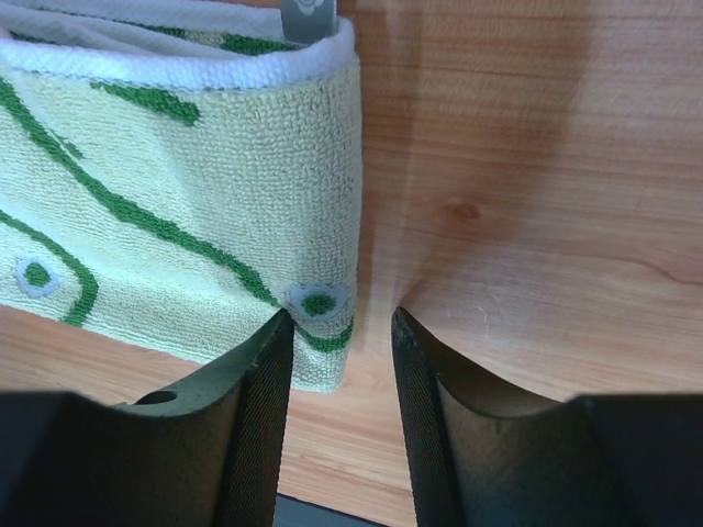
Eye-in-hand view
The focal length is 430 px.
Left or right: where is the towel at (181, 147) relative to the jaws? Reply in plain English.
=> My answer: left.
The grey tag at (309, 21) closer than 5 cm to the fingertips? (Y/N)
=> N
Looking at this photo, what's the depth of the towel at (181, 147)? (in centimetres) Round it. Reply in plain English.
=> Roughly 9 cm.
